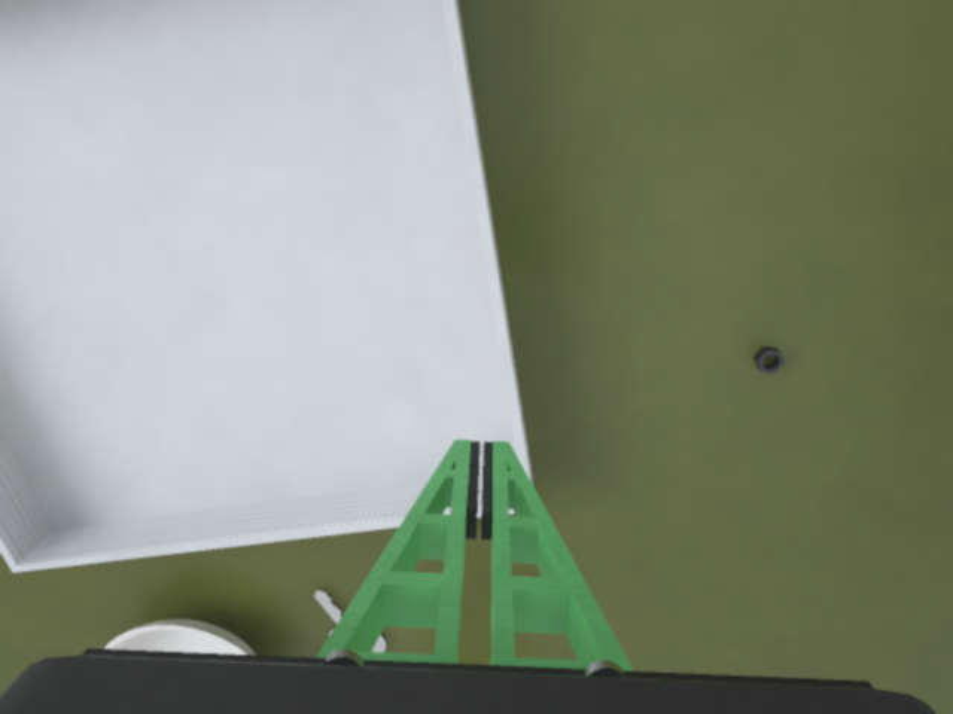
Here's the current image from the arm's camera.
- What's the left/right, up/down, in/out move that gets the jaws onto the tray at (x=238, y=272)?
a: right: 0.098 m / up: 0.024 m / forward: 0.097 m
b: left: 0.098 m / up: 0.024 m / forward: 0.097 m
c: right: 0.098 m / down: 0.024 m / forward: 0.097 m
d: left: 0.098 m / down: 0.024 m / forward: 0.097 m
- b
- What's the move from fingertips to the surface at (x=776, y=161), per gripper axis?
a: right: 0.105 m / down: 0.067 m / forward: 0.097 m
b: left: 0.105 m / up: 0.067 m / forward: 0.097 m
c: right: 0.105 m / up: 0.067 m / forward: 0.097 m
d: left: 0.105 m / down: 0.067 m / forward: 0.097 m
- c
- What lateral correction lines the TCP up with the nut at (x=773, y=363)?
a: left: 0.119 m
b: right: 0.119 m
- b
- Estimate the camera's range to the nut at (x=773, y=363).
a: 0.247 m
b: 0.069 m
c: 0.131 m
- a
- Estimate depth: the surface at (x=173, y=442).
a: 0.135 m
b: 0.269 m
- b
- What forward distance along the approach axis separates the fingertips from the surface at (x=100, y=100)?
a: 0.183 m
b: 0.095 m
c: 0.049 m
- b
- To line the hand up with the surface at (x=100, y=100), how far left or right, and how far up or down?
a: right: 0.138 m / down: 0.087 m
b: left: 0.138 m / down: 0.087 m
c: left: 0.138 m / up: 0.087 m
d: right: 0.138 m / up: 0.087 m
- c
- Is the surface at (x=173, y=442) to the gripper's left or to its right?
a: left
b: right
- a
